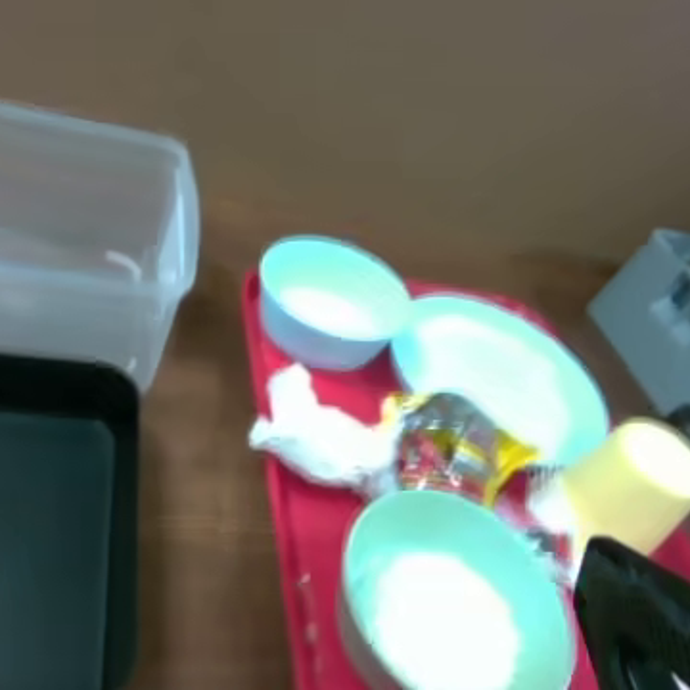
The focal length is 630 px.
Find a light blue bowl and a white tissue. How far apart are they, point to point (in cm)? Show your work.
Light blue bowl: pixel (338, 303), depth ≈ 48.2 cm
White tissue: pixel (338, 451), depth ≈ 36.2 cm
Offset in the image plane ≈ 9.5 cm
Depth offset = 48.2 − 36.2 = 12.0 cm
Total distance = √(offset in the image plane² + depth offset²) = √(9.5² + 12.0²) = 15.3 cm
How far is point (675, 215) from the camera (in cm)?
70.9
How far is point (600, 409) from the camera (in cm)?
48.7
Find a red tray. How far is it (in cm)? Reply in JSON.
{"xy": [315, 510], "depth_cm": 36.7}
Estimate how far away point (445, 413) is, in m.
0.38
